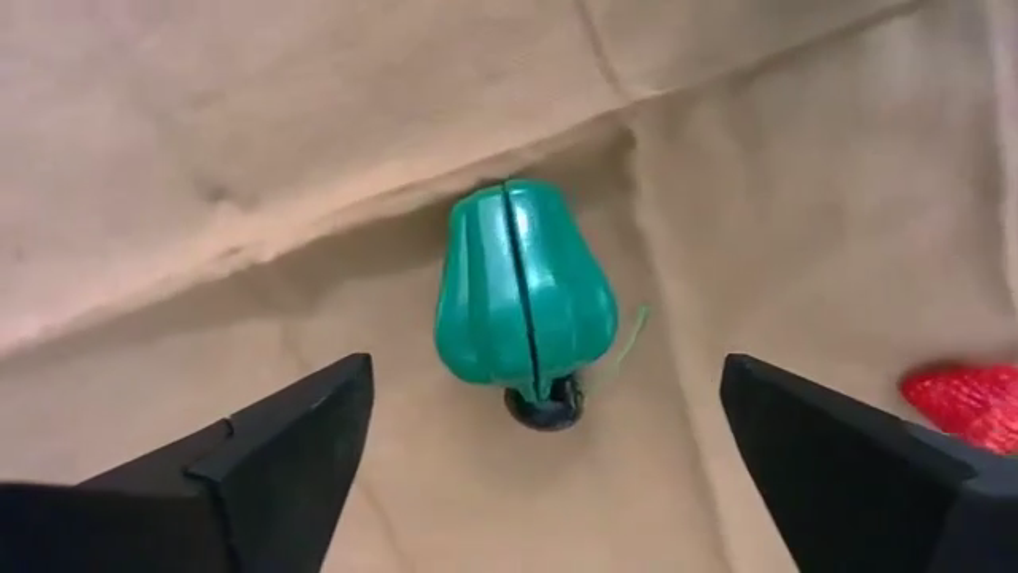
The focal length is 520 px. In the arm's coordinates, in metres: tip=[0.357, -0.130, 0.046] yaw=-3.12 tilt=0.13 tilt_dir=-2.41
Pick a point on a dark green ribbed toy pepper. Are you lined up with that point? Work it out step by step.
Dark green ribbed toy pepper: pixel (528, 309)
Where the gripper would land: (545, 348)
Error right in the image ≈ -0.004 m
Error up in the image ≈ 0.009 m
Image right, in the arm's axes = (cos(yaw), sin(yaw)) = (cos(-3.12), sin(-3.12)) = (-1.000, -0.022)
Image up, in the arm's axes = (-sin(yaw), cos(yaw)) = (0.022, -1.000)
Move = error right × image right + error up × image up = -0.004 × (-1.000, -0.022) + 0.009 × (0.022, -1.000) = (0.004, -0.009) m
Target = tip + move = (0.357, -0.130) + (0.004, -0.009) = (0.361, -0.139) m
Distance to move = √(0.004² + (-0.009)²) = 0.010 m
Lined up (within 0.02 m)? 0.010 < 0.02, so yes
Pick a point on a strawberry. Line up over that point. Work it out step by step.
Strawberry: pixel (963, 397)
Where the gripper would land: (545, 348)
Error right in the image ≈ 0.144 m
Error up in the image ≈ -0.032 m
Image right, in the arm's axes = (cos(yaw), sin(yaw)) = (cos(-3.12), sin(-3.12)) = (-1.000, -0.022)
Image up, in the arm's axes = (-sin(yaw), cos(yaw)) = (0.022, -1.000)
Move = error right × image right + error up × image up = 0.144 × (-1.000, -0.022) + (-0.032) × (0.022, -1.000) = (-0.145, 0.029) m
Target = tip + move = (0.357, -0.130) + (-0.145, 0.029) = (0.212, -0.101) m
Distance to move = √((-0.145)² + 0.029²) = 0.148 m
Lined up already (within 0.02 m)? 0.148 ≥ 0.02, so no
